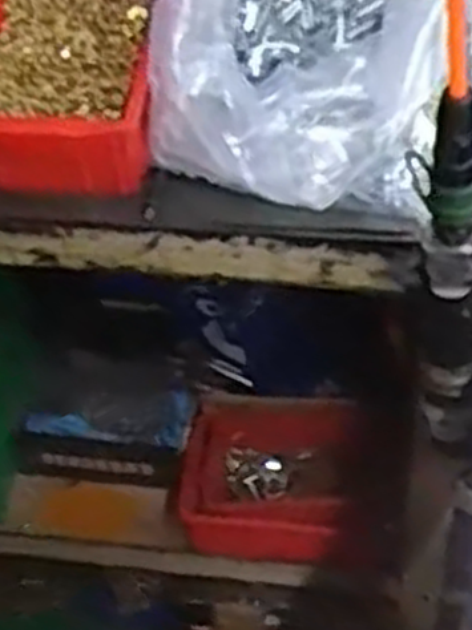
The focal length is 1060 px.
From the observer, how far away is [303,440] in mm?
997

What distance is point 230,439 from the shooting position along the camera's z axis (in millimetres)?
1006

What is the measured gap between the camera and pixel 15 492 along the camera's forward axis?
1.04 m

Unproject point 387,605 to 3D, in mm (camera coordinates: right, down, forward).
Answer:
(138, 262, 933)

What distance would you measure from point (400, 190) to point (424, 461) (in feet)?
0.87

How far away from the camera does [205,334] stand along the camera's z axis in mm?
1044

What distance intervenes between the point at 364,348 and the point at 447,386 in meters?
0.36

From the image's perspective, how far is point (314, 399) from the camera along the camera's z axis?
1004mm

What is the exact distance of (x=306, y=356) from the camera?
3.427 feet

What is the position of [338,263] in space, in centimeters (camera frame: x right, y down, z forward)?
(6.4, -3.1, 68.1)

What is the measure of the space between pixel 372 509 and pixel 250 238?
34.0 cm

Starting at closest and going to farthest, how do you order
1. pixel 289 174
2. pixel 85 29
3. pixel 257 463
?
pixel 289 174 < pixel 85 29 < pixel 257 463

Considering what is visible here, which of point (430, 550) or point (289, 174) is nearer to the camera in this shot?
point (289, 174)

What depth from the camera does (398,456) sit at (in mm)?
889

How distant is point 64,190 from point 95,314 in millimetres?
361

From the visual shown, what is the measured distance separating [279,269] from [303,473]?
1.145 feet

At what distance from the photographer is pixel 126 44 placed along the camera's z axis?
764 millimetres

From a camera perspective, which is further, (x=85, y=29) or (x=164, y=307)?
(x=164, y=307)

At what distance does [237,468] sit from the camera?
996mm

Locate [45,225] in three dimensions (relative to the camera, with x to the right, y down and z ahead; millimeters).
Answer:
(-121, -56, 697)

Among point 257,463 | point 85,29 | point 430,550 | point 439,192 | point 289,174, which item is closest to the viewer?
point 439,192

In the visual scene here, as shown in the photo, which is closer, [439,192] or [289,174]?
[439,192]

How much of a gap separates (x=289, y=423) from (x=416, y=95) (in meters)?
0.40
